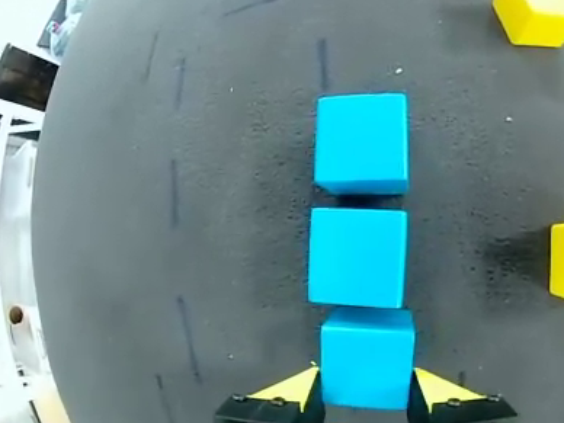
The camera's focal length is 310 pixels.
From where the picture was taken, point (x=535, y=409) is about 3.1 in away.
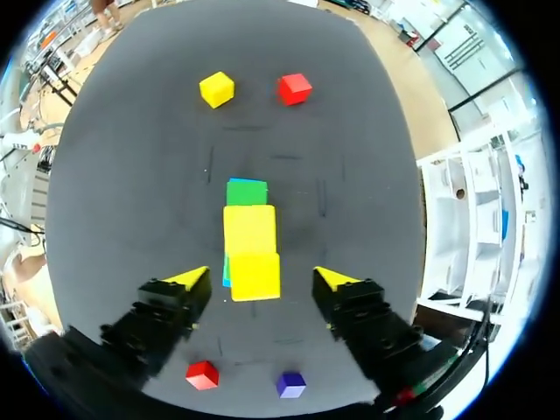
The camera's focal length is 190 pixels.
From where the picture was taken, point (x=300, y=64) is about 9.3 in away.
